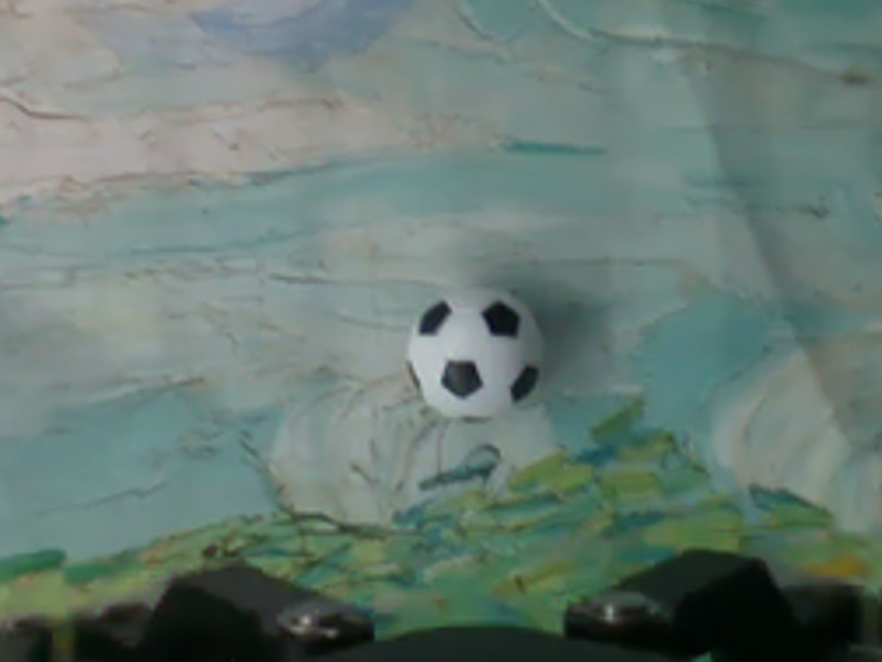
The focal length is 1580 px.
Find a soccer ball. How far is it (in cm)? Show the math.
Pixel: (474, 341)
Endpoints: (407, 355), (537, 355)
Apparent size = 537 - 407 = 130 px
Physical size ≈ 3.2 cm
Distance from the camera = focal length × physical size / apparent size = 1580 × 3.2 / 130 = 38.9 cm
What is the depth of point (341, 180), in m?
0.416
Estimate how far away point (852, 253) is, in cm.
42.1
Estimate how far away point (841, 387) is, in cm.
42.2
